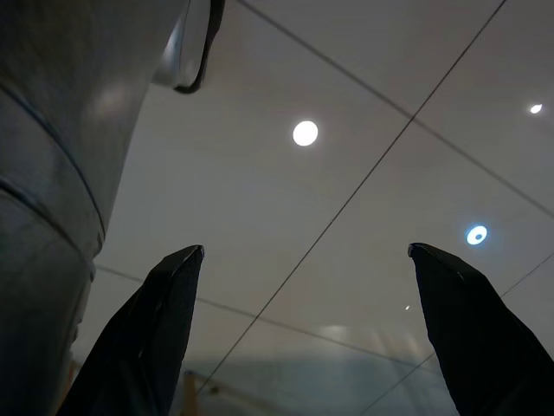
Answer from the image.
Input: depth from camera for the surface at (523, 267)
Reply in plain English.
Output: In camera coordinates, the surface at (523, 267) has a depth of 33.0 inches.
Input: What is the depth separation between the surface at (522, 393) and the surface at (311, 311), the farther of the two? Reply in plain English.
Output: From the viewpoint, the surface at (311, 311) is farther than the surface at (522, 393) by approximately 30.9 inches.
Input: dist the surface at (168, 280) to the surface at (522, 393)? Reply in plain English.
Output: The distance from the surface at (168, 280) to the surface at (522, 393) is 3.0 inches.
Input: Based on this photo, what's the distance between the surface at (195, 252) and the surface at (315, 224)? Reply in plain English.
Output: The vector from the surface at (195, 252) to the surface at (315, 224) has a length of 25.3 inches.
Input: farther from camera: the surface at (315, 224) or the surface at (171, 366)? Reply in plain English.
Output: Of the surface at (315, 224) and the surface at (171, 366), the more remote from the camera is the surface at (315, 224).
Input: Distance of the surface at (168, 280) from camera < 7.7 inches? Return a boolean.
Output: True
Input: What is the distance between the camera and the surface at (195, 252)? Reply in plain English.
Output: Looking through the camera, the surface at (195, 252) is about 4.1 inches away.
